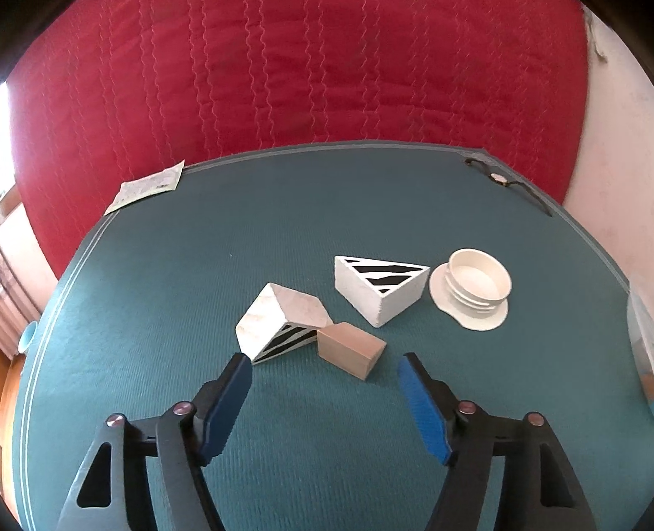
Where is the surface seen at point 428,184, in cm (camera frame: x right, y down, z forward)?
(13.1, -10.7, 30.6)

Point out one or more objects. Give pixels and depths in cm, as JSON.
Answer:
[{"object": "paper slip", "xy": [148, 189], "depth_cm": 32.7}, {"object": "upright striped white wedge", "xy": [380, 287], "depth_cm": 13.5}, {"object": "wristwatch", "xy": [498, 178], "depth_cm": 33.6}, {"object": "plain wooden block", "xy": [351, 355], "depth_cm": 12.0}, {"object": "white threaded cap", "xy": [475, 289], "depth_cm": 14.6}, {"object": "red quilted cover", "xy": [305, 79], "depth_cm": 36.7}]

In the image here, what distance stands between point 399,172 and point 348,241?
0.18m

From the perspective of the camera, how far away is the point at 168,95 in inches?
12.62

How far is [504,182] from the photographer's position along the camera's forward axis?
32.6 centimetres

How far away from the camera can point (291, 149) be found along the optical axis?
1.354ft

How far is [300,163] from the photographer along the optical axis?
0.36 meters

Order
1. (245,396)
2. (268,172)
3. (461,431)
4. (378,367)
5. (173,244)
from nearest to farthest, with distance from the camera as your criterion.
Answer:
(461,431), (245,396), (378,367), (173,244), (268,172)

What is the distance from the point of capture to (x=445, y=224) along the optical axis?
239 mm

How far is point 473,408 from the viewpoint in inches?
2.60

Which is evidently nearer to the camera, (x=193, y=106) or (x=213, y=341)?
(x=213, y=341)

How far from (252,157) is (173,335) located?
33.0 cm

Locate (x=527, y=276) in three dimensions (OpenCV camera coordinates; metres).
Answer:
(0.183, 0.006, 0.183)

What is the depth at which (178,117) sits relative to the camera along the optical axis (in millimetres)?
353

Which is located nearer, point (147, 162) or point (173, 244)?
point (173, 244)

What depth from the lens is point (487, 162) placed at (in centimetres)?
41.7

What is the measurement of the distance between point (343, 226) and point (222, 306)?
12.6 cm

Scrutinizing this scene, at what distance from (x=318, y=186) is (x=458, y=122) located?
1.304ft
